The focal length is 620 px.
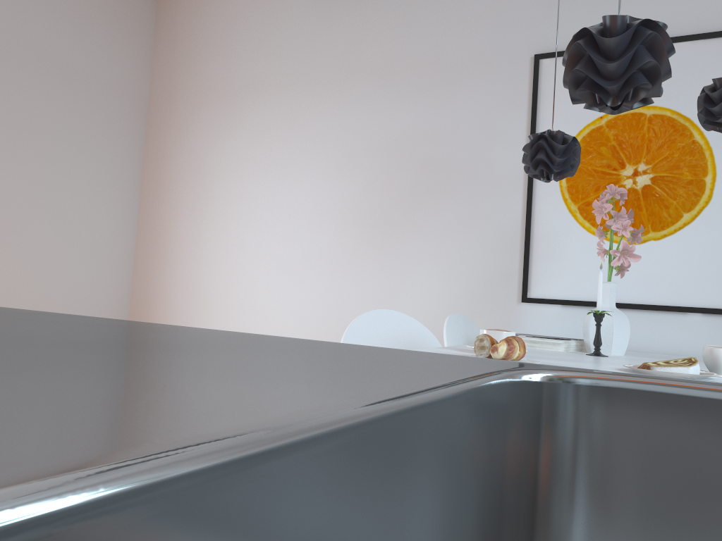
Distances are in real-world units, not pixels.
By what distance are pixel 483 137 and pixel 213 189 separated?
4.97 ft

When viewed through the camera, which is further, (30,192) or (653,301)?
(30,192)

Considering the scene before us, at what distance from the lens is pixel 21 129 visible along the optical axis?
3046 mm

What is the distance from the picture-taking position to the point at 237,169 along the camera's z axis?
11.1 feet

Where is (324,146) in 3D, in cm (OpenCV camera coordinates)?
(-9, -59, 313)

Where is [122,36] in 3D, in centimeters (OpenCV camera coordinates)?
(-126, -129, 357)

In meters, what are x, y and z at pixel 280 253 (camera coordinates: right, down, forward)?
(-0.32, -0.05, 3.20)

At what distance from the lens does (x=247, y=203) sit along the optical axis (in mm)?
3328

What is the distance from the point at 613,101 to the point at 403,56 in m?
1.35

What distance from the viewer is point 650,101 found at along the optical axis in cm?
186

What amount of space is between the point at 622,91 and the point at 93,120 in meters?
2.72

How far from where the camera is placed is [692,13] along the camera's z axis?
7.83ft

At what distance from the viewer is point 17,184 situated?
3039 millimetres

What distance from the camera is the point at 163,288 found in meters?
3.56

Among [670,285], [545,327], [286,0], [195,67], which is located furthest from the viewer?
[195,67]

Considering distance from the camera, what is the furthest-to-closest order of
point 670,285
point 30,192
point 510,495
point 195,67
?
point 195,67
point 30,192
point 670,285
point 510,495

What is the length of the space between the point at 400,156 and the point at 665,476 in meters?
2.78

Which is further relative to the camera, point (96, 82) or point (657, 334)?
point (96, 82)

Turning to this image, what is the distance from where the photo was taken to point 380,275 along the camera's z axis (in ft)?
9.57

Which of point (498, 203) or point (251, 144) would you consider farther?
point (251, 144)

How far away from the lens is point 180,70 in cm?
365

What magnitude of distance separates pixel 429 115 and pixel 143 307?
196 cm

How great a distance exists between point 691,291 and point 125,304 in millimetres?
2888
